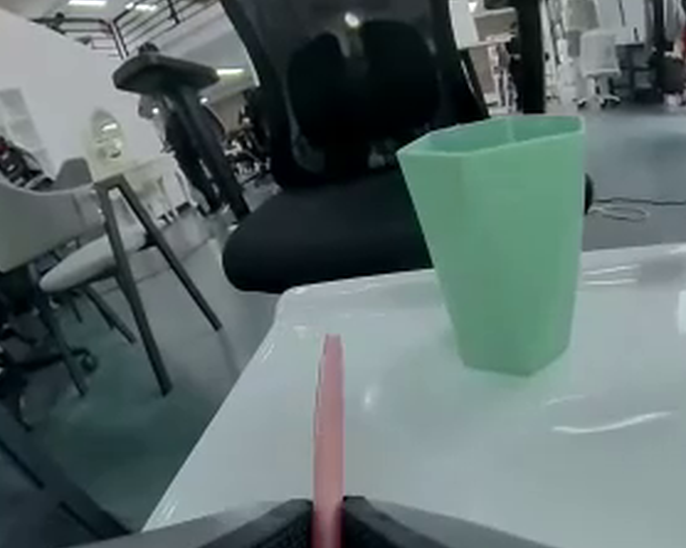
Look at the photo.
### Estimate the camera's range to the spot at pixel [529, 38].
Estimated at 51.5 cm.

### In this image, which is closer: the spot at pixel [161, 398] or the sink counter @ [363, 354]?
That would be the sink counter @ [363, 354].

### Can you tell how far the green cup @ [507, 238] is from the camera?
Estimated at 11.4 cm.

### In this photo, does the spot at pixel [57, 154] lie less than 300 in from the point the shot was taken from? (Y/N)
Y

